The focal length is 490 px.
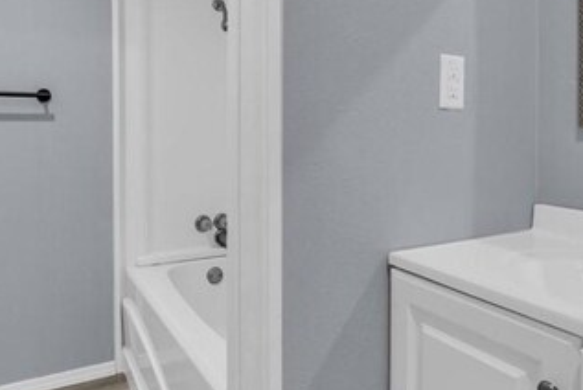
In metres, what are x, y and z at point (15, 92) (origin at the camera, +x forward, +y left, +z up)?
(2.29, 1.27, 0.49)

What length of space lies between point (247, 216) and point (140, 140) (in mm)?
1845

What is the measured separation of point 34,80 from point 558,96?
7.30ft

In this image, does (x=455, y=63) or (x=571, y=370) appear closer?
(x=571, y=370)

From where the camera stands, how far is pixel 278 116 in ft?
2.90

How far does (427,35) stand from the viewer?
103 cm

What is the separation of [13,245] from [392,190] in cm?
204

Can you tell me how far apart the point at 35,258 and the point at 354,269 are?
1959mm

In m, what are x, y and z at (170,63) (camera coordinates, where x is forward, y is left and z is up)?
(2.61, 0.65, 0.72)

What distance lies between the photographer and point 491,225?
1198 millimetres

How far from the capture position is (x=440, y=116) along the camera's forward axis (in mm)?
1081

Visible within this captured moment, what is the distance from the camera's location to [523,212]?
127 cm

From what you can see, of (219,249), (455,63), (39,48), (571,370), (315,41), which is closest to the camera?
(571,370)

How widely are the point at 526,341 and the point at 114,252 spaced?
7.30ft

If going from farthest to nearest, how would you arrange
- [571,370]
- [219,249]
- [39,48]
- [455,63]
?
[219,249] > [39,48] > [455,63] > [571,370]

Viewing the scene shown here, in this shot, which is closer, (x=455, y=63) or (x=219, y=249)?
(x=455, y=63)

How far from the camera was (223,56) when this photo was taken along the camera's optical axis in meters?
2.71

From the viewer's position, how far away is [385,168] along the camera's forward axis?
3.34 ft

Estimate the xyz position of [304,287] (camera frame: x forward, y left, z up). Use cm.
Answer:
(96, -3, -17)

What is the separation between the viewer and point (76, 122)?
7.99 ft

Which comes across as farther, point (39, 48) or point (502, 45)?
point (39, 48)

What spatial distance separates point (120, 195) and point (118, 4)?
0.98m

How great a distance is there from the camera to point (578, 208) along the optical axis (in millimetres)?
1193
